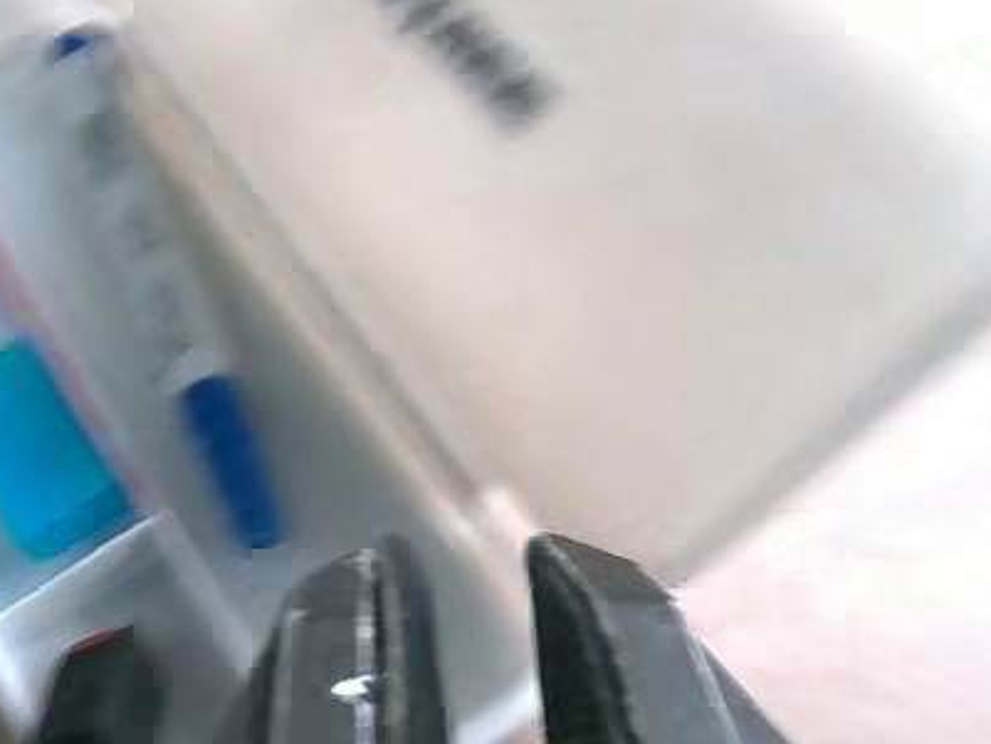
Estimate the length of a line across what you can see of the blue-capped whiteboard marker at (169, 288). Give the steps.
Actual size: about 1.4 cm
Endpoints: (133, 302), (195, 279)
Apparent size = sqrt((195 - 133)^2 + (302 - 279)^2) = 66 px
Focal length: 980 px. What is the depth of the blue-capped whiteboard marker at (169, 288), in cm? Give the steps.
Depth = focal length * actual size / apparent size = 980 * 1.4 / 66 = 20.8 cm
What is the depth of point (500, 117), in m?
0.148
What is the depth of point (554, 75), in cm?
14.0
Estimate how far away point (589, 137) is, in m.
0.139
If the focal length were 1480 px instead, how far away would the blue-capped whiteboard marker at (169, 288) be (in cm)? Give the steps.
Depth = focal length * actual size / apparent size = 1480 * 1.4 / 66 = 31.4 cm
